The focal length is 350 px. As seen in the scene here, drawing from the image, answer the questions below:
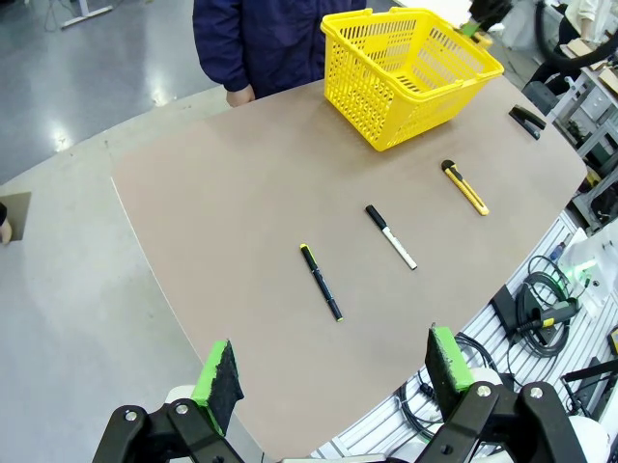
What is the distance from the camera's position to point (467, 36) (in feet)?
1.684

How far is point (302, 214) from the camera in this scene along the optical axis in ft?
1.932

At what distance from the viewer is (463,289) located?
0.578 metres

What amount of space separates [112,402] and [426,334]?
119.8 cm

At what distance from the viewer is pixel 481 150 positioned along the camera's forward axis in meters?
0.756

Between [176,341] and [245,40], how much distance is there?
3.529ft

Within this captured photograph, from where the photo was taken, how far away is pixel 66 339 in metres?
1.149

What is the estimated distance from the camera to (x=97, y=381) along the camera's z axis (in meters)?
1.110

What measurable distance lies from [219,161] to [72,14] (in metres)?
3.083

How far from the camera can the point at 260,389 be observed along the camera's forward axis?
0.452 metres

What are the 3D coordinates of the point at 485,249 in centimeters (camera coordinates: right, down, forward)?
(34.8, 2.7, 62.7)

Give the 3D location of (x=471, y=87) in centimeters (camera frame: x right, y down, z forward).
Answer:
(33.0, -29.9, 60.8)

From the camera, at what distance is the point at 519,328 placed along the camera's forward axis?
0.695m

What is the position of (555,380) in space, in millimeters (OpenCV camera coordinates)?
(633, 371, 679)

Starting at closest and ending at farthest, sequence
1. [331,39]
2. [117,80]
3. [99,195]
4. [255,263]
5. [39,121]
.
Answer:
[255,263], [331,39], [99,195], [39,121], [117,80]

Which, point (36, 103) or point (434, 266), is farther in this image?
point (36, 103)

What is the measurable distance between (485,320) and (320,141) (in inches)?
21.43

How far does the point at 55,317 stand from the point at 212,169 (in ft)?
3.795

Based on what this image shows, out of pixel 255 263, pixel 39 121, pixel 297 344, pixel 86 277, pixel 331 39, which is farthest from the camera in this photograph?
pixel 39 121

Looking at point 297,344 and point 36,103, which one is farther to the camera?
point 36,103

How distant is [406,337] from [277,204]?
0.303 m

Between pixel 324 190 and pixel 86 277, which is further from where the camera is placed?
pixel 86 277

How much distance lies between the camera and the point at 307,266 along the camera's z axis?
547 mm
